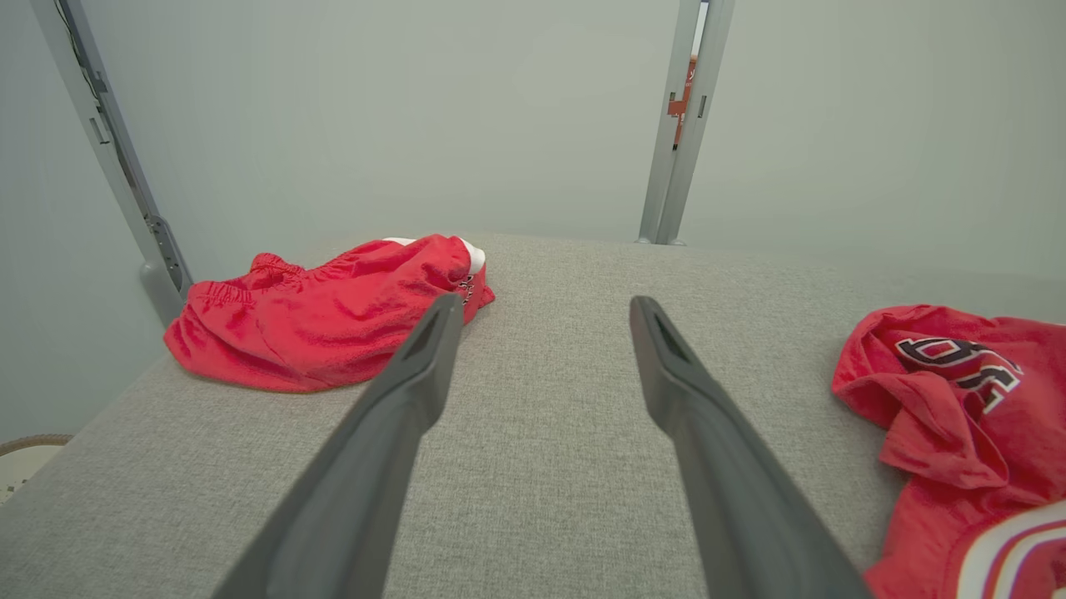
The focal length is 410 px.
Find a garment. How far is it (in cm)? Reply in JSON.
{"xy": [279, 329], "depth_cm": 25.9}
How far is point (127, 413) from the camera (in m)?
0.249
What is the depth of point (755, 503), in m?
0.058
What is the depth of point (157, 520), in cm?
18.7
